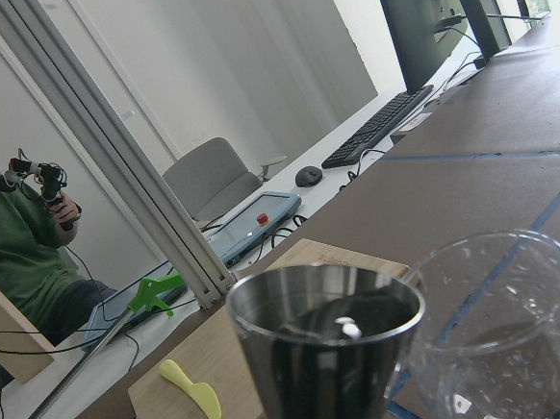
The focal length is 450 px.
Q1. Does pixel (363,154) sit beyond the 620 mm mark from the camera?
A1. yes

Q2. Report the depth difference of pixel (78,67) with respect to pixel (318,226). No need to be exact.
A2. -147 mm

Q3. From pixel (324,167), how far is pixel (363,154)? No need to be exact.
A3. 125 mm

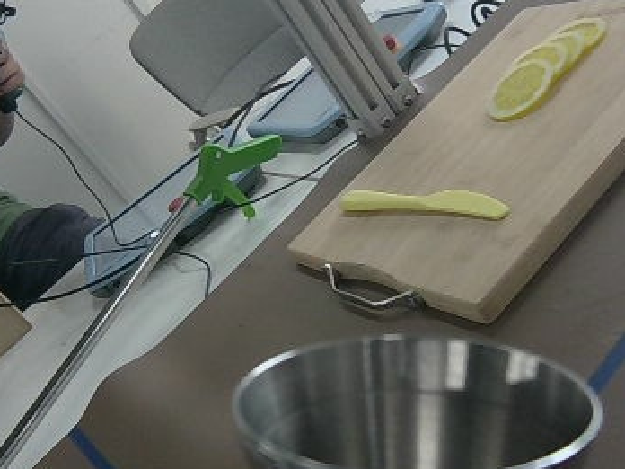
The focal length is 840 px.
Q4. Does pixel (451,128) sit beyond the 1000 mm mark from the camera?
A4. no

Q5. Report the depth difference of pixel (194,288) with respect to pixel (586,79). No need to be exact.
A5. 389 mm

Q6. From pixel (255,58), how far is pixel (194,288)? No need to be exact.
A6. 1364 mm

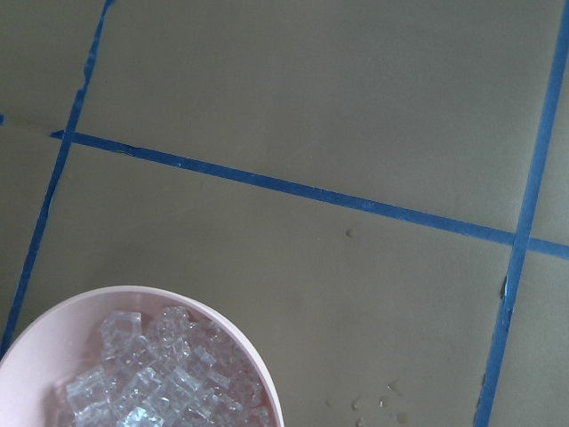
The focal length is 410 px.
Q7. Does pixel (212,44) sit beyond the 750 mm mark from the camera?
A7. no

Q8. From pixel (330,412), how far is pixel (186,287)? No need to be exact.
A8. 156 mm

